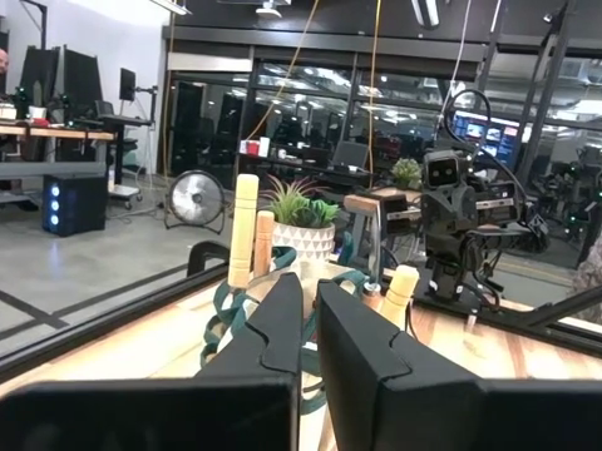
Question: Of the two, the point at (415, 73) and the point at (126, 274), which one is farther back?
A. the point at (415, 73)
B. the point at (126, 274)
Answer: A

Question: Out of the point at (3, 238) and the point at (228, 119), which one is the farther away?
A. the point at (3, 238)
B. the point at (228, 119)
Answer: B

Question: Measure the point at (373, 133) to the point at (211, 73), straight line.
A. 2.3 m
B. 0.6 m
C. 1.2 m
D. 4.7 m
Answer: A

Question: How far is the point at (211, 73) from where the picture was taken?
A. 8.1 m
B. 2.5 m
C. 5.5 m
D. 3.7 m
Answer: C

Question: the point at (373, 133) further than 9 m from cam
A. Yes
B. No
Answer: B

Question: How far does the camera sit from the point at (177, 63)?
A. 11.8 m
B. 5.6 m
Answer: B

